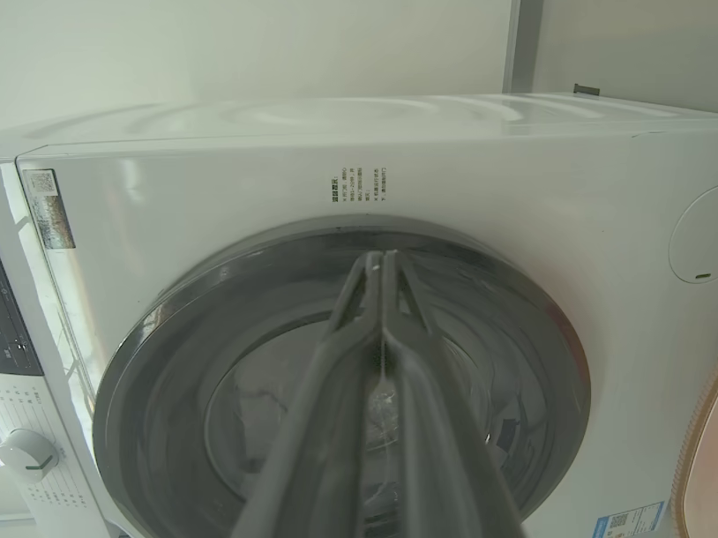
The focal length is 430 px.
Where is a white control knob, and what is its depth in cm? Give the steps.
Location: (26, 455)
Edges: (7, 436), (45, 474)
Size in the image = √((45 - 7)² + (474 - 436)²) = 54 px
Real size ≈ 5.7 cm
Depth = focal length · real size / size in the image = 430 · 5.7 / 54 = 45.4 cm
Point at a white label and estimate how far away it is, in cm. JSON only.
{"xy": [646, 514], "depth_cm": 63.9}
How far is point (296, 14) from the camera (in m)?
0.876
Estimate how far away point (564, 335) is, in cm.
43.5
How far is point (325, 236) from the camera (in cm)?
36.2
